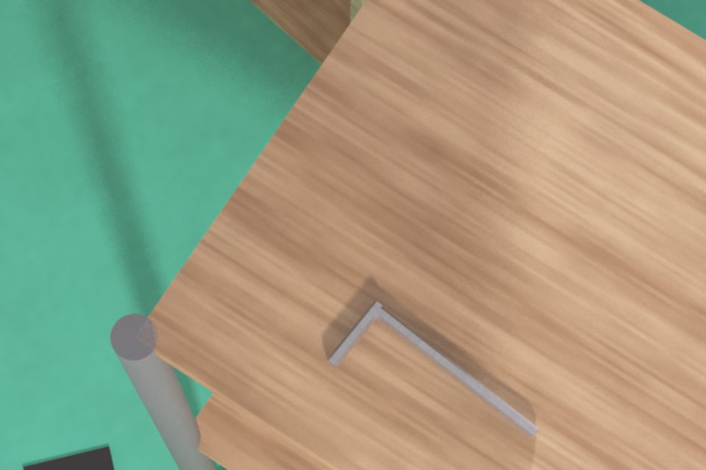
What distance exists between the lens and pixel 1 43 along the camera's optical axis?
1.449 m

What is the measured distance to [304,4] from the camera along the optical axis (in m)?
1.448

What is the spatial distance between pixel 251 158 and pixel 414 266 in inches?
23.67

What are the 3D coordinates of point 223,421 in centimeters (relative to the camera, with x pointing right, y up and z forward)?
(-6.9, -9.9, 109.8)

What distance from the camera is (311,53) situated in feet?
4.728

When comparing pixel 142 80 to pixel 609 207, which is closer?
pixel 609 207

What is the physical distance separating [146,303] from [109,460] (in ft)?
0.358

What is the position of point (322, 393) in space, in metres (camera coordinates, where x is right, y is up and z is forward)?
(-0.012, -0.063, 0.827)

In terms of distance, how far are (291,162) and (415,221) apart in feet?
0.185

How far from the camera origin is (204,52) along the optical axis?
1.449m

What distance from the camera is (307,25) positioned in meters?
1.444

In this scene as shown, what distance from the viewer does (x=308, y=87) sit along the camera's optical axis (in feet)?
2.815

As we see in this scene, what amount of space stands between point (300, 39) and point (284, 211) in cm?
61.0

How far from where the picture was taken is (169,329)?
833 mm

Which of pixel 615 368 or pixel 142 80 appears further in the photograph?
pixel 142 80

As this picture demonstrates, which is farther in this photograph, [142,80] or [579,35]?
[142,80]

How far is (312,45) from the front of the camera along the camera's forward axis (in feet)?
4.726

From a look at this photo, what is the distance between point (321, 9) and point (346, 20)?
0.019 meters

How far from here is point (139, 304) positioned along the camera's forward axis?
140.5cm

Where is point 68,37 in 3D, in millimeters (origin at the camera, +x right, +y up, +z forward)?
(-199, 138, 1451)

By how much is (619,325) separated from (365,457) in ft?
0.378
